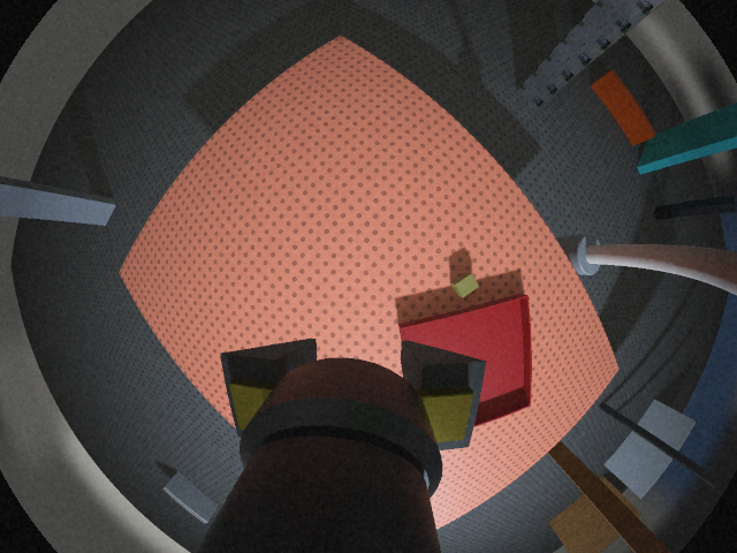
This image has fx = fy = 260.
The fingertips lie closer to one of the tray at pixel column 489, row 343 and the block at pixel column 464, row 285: the block.
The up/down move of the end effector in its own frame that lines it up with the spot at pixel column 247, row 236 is 97 millimeters up.
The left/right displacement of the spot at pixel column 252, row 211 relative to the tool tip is 209 millimeters left.
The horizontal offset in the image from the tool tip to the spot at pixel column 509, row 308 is 265 millimeters right.
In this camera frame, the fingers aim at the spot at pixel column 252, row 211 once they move up.
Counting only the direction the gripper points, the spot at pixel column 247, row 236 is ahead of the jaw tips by 271 millimeters.
